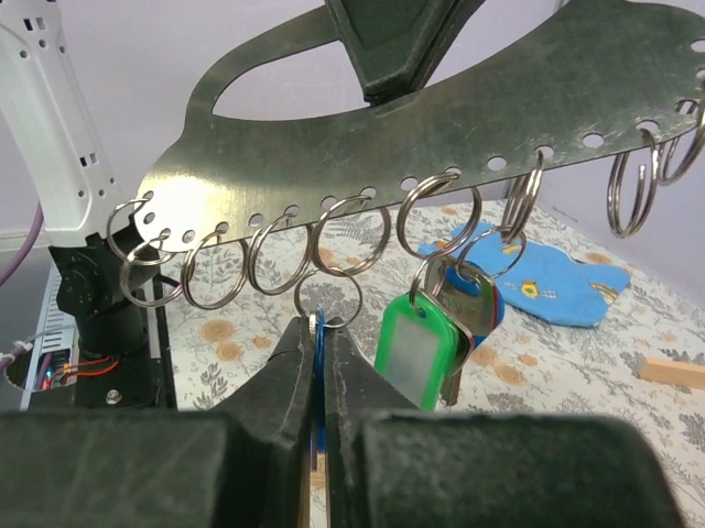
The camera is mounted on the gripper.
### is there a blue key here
yes

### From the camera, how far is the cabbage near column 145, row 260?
no cabbage in this image

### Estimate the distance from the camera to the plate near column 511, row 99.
11.4 cm

